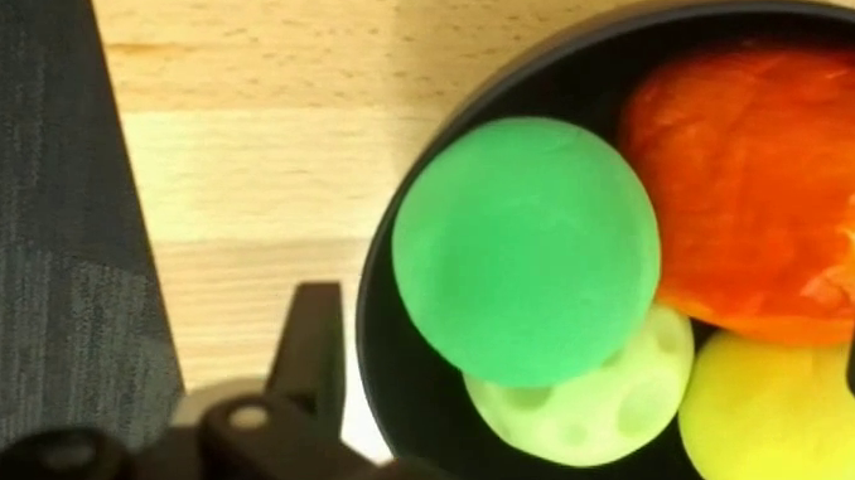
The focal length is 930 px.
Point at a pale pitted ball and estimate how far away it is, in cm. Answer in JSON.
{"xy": [598, 405], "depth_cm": 23.1}
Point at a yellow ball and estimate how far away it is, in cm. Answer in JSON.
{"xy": [774, 430], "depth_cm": 23.6}
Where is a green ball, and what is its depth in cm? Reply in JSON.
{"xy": [526, 242], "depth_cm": 18.7}
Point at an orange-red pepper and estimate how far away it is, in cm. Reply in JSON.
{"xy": [787, 192], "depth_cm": 18.9}
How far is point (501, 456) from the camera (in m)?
0.27
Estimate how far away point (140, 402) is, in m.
1.45
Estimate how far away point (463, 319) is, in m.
0.20
